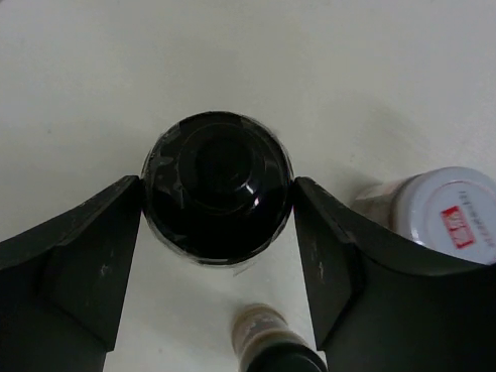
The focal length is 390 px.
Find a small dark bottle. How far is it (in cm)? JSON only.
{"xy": [269, 351], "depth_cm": 17.7}
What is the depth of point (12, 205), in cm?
28.3
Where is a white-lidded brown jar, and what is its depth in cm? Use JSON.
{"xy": [449, 216], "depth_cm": 20.3}
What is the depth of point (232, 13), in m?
0.328
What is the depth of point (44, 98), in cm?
30.2
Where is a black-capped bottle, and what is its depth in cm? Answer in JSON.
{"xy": [217, 201], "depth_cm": 13.2}
